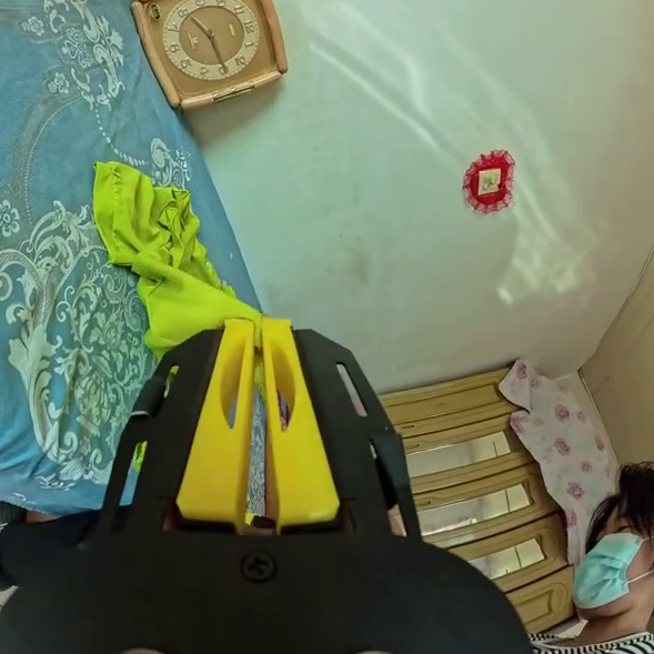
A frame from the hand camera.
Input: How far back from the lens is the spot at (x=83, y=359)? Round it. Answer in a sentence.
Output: It's roughly 1 foot from the lens.
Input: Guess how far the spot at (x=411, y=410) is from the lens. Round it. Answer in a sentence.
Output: The depth is 7 feet.
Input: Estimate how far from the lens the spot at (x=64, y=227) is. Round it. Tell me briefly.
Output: 1 foot from the camera.
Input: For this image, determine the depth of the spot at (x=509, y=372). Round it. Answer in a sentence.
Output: Its depth is about 8 feet.
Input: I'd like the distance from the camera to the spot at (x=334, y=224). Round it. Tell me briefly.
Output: About 4 feet.
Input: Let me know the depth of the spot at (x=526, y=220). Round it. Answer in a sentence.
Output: Its depth is about 5 feet.
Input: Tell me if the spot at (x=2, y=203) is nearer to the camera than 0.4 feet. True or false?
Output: False.
